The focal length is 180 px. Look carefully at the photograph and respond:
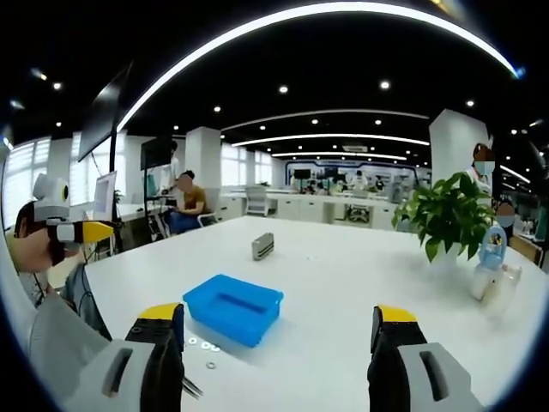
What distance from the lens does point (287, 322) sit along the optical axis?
1.032 feet

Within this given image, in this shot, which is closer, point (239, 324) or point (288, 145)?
point (239, 324)

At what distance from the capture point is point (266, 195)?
10.175 feet

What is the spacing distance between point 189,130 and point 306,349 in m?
4.781

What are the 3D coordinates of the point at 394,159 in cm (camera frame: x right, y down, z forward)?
(362.1, -188.8, 452.7)

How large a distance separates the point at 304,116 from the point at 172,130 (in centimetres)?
326.5

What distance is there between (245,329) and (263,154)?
18.722ft

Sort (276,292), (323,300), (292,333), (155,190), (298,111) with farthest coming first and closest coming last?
(298,111) → (155,190) → (323,300) → (276,292) → (292,333)

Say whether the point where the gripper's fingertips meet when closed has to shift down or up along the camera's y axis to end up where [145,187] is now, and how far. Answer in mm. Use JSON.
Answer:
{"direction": "up", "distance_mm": 409}

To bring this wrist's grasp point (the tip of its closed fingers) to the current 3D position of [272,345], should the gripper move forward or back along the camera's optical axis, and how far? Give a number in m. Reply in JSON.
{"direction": "forward", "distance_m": 0.130}

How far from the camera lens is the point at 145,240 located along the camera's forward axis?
212.6cm

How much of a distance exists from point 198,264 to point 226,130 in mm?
4701

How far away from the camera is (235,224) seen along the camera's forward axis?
1.107 meters

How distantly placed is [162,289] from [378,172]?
581.4cm

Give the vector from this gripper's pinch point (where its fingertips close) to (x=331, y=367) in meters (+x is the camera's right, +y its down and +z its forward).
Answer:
(0.079, 0.162, 0.074)

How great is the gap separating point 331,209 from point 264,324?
3.205 metres

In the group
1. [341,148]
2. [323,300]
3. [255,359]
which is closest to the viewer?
[255,359]

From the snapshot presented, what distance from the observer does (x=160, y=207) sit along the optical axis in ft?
6.476

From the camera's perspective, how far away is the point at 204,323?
0.938 ft

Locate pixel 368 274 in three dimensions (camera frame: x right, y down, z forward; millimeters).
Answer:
(279, 164, 487)

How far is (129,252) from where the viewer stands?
571mm

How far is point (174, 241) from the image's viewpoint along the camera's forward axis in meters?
0.749

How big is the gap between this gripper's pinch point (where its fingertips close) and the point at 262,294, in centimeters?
24.0

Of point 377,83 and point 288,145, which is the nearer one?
point 377,83

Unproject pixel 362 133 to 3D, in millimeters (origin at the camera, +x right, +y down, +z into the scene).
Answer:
(2223, -2257, 3952)

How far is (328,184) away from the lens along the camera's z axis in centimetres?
527.1

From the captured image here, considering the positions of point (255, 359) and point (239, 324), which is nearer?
point (255, 359)
